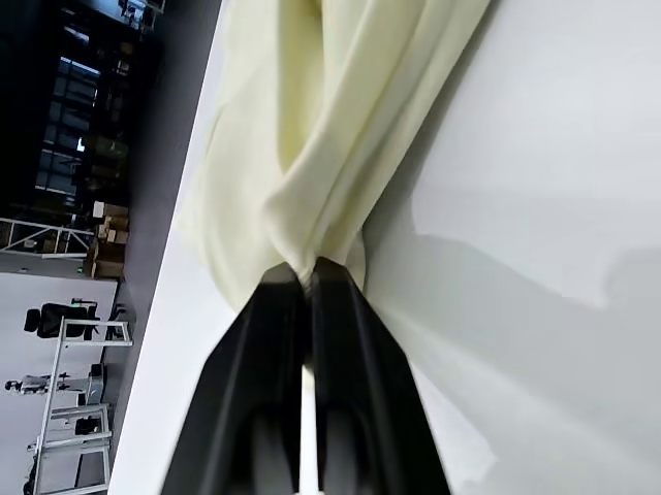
farther from camera (point (602, 220) vs point (485, 173)): Point (485, 173)
farther from viewpoint point (523, 450) vs point (439, 237): Point (439, 237)
range to point (647, 57): 6 cm
proximity winner point (533, 403) vs point (406, 208): Point (533, 403)
true distance point (647, 57) to point (439, 237): 6 cm
est. distance point (523, 450) to point (406, 208): 7 cm
